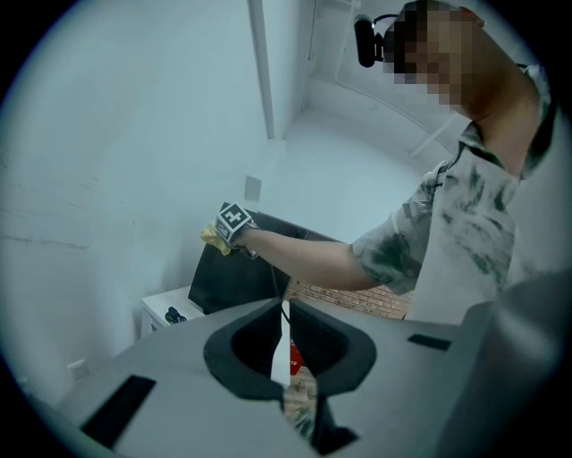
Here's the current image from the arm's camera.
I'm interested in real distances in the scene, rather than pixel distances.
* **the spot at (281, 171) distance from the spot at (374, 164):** 1.2 meters
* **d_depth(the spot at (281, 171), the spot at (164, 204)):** 0.9 meters
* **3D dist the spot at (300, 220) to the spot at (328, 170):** 0.7 meters
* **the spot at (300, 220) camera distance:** 1.3 meters
